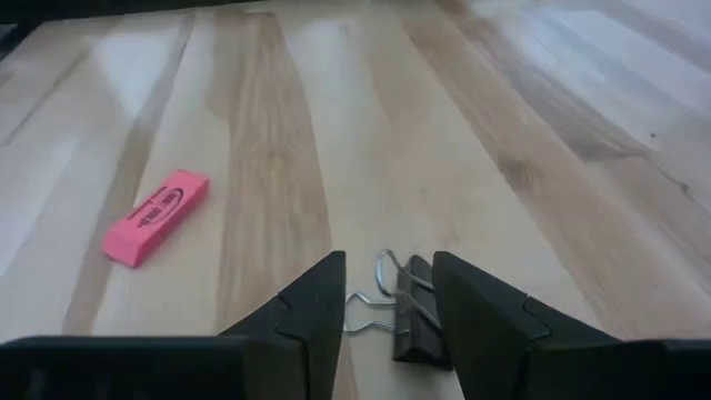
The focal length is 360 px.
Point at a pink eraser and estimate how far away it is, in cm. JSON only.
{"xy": [137, 233], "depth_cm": 14.9}
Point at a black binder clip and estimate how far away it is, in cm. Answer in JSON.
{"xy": [418, 343], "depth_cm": 10.9}
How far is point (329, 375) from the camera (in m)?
0.080
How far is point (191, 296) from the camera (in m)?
0.137
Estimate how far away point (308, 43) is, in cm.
29.1
